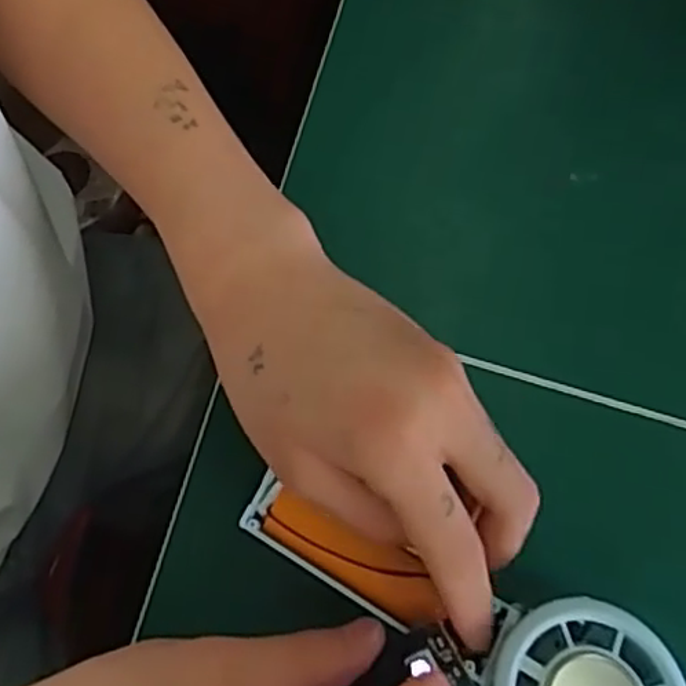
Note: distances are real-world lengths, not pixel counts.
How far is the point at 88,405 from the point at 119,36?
0.854 ft

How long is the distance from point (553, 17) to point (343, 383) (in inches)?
10.42

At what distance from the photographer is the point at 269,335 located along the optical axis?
279 millimetres

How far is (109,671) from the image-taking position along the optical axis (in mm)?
273

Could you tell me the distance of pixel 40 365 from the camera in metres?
0.397

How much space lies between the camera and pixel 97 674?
0.274 metres

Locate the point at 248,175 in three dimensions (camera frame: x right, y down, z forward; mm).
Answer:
(-39, -70, 310)

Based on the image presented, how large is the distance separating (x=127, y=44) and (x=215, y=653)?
23.2 cm

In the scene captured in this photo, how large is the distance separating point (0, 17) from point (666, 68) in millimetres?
324

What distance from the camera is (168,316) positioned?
1.716ft

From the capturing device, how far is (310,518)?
30.4 centimetres

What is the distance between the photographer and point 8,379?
37.4 cm

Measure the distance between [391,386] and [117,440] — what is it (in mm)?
295

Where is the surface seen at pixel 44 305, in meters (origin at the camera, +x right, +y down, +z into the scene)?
(-0.149, -0.021, 0.380)

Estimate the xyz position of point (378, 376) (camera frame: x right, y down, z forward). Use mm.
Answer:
(10, 8, 262)

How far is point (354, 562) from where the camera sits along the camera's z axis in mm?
300

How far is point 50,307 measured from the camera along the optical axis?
387mm
